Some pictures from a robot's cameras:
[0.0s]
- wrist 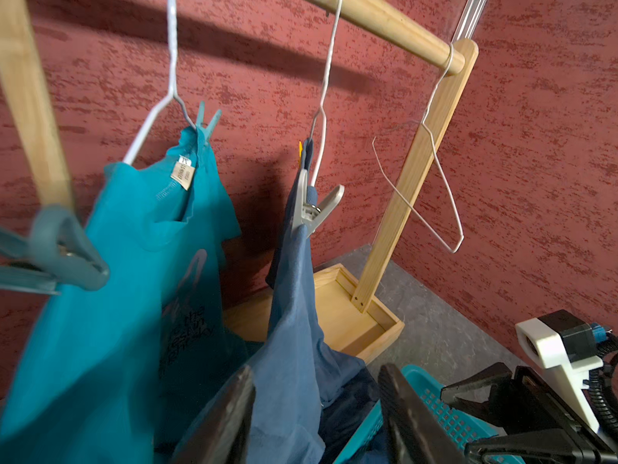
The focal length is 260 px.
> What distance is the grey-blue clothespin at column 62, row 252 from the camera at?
Approx. 84 millimetres
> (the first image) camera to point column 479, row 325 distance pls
Approx. 802 millimetres
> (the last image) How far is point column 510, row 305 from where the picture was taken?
Approx. 725 millimetres
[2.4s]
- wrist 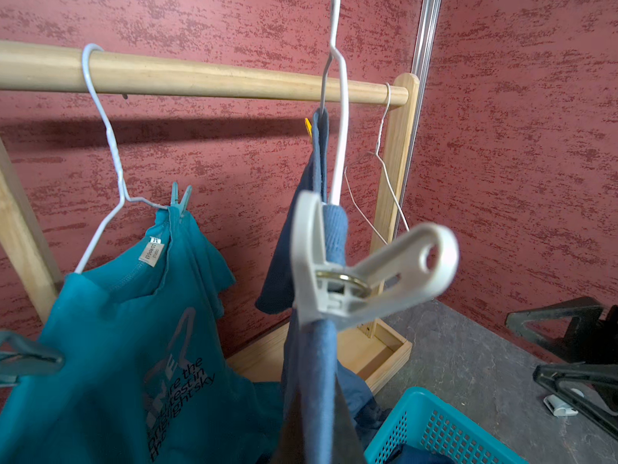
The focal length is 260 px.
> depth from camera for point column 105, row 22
Approx. 320 millimetres
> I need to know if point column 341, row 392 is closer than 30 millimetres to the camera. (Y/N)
N
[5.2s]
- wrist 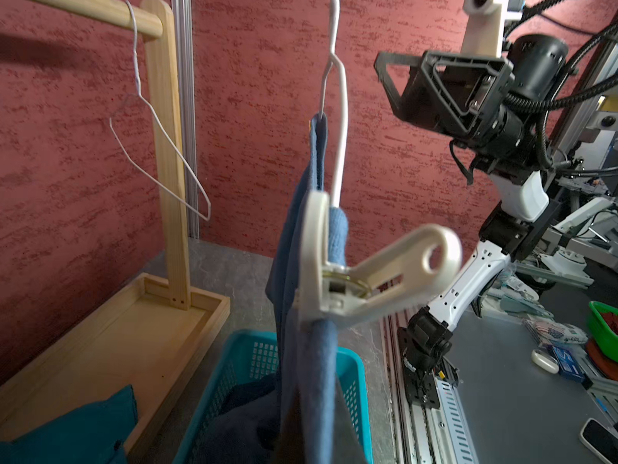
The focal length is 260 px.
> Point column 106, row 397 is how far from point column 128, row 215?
Approx. 382 millimetres
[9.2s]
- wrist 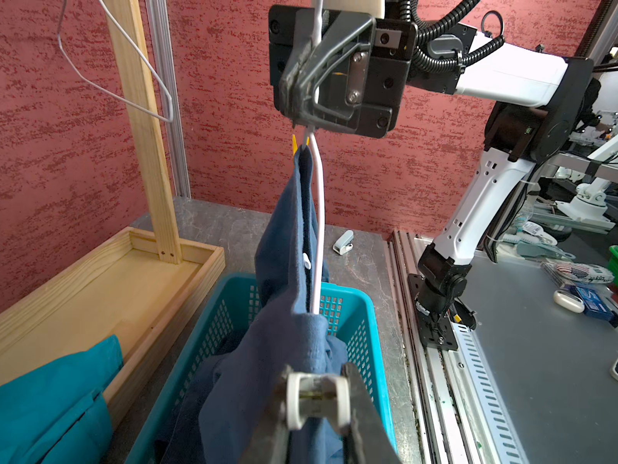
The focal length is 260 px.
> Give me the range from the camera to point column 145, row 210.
Approx. 768 millimetres
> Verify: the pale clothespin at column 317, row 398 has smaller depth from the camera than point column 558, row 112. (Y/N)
Y
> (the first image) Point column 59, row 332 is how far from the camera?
Approx. 102 millimetres
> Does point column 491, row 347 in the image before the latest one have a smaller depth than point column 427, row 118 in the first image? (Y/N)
N
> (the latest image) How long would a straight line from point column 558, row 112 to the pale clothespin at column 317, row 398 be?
Approx. 459 millimetres
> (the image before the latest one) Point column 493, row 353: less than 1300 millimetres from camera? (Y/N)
Y
